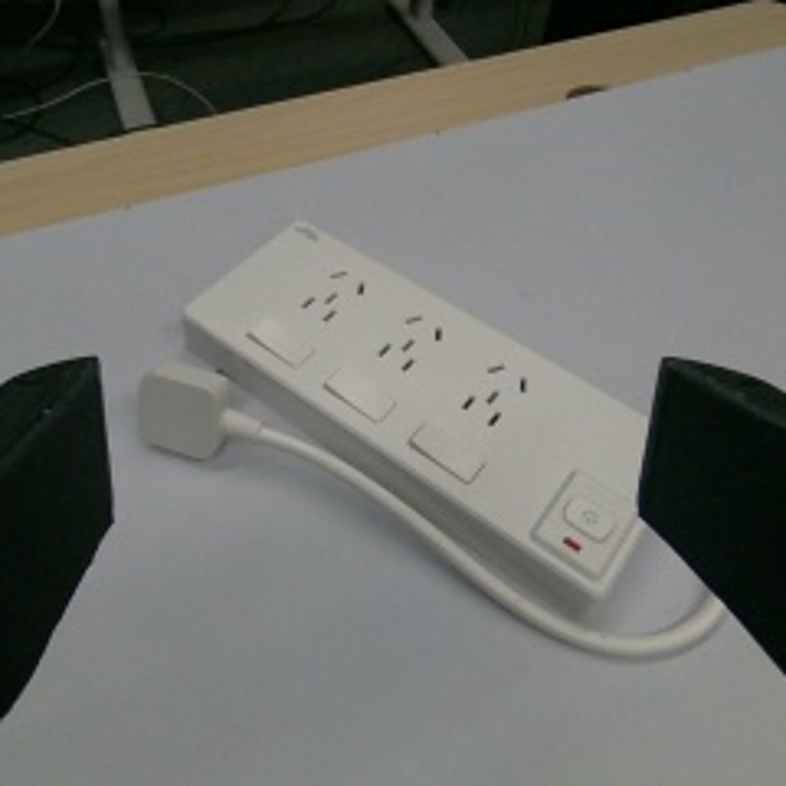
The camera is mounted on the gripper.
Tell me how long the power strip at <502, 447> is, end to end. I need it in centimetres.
21.1 centimetres
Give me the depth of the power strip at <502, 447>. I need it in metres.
0.286 metres
